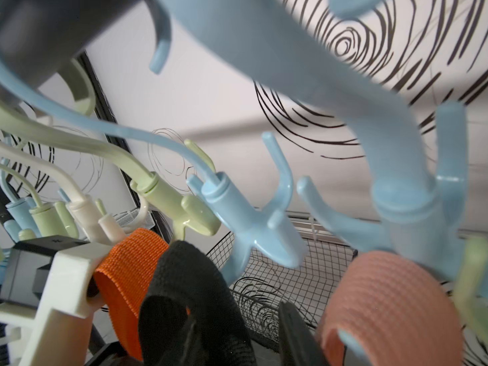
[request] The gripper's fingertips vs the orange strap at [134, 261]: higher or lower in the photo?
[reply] Lower.
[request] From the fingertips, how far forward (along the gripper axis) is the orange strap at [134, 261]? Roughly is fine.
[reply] 4 cm.
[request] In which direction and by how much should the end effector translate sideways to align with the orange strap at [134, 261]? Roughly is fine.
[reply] 7 cm left.
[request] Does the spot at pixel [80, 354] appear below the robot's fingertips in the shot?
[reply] Yes.
